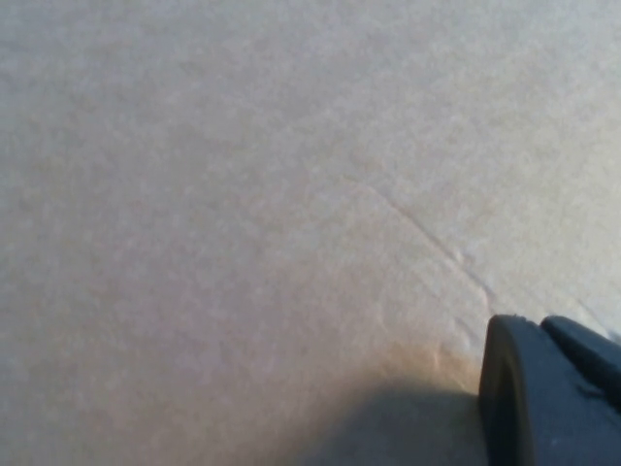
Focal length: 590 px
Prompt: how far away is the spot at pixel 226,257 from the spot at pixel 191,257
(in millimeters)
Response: 8

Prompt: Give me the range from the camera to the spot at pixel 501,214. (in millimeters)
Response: 146

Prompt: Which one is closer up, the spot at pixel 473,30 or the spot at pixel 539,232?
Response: spot at pixel 539,232

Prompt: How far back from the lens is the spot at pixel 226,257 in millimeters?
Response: 129

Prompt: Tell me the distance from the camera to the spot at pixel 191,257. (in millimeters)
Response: 128

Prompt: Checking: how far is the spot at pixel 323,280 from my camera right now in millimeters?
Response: 131

